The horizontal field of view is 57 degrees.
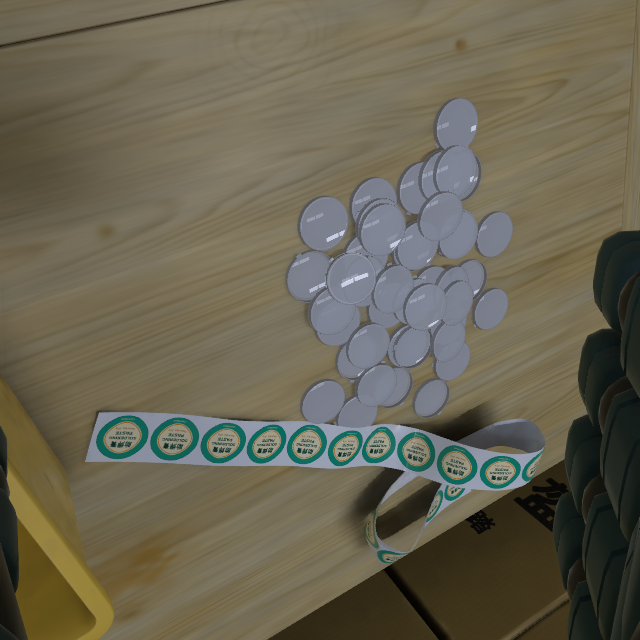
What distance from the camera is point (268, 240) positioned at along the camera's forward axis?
1.842 feet

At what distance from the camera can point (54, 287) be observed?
0.49 metres

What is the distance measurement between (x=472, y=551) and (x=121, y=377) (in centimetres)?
64.9

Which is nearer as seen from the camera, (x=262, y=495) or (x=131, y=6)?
(x=131, y=6)

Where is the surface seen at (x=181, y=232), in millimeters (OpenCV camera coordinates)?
(-122, -77, 519)

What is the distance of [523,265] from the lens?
28.97 inches

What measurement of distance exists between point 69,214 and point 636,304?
44.7 centimetres

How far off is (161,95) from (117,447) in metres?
0.32

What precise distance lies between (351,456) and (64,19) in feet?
1.70

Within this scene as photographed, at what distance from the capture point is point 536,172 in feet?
2.26

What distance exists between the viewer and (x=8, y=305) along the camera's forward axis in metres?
0.47

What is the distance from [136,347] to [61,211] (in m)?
0.14

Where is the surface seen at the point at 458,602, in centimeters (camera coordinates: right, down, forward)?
(20.1, 40.9, 85.6)

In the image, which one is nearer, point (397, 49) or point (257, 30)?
point (257, 30)

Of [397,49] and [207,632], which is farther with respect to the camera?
[207,632]

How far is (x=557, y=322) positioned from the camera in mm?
807

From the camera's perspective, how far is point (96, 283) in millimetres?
501

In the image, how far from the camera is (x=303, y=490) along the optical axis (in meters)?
0.70

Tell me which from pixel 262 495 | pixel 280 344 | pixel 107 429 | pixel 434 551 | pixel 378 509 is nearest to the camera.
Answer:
pixel 107 429

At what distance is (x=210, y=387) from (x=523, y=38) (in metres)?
0.48

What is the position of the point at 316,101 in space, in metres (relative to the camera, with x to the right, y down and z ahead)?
(-0.003, -0.197, 0.534)

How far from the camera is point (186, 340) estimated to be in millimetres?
559

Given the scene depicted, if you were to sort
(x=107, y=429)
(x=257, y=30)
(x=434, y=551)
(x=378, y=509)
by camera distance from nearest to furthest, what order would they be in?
1. (x=257, y=30)
2. (x=107, y=429)
3. (x=378, y=509)
4. (x=434, y=551)
